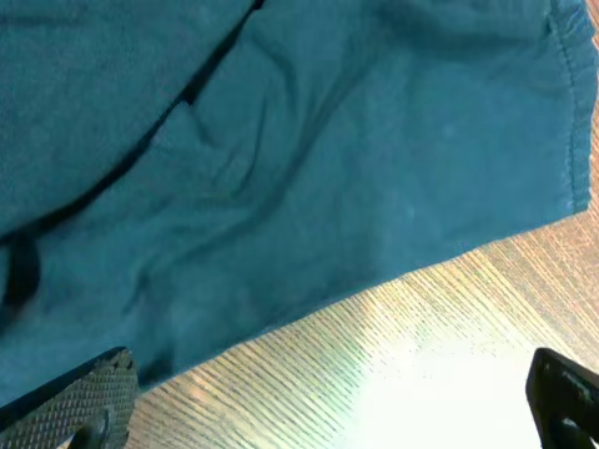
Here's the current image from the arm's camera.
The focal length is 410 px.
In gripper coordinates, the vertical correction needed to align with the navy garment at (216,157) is 4.0 cm up.
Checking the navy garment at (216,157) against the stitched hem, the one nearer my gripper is the navy garment.
